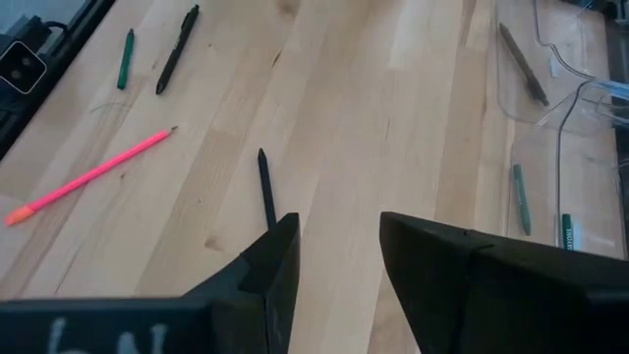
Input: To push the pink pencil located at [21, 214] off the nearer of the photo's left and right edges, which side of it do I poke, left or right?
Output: right
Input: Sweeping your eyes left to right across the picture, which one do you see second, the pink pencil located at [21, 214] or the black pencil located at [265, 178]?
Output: the black pencil
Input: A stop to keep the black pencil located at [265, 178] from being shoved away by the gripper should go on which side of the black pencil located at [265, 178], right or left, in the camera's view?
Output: left
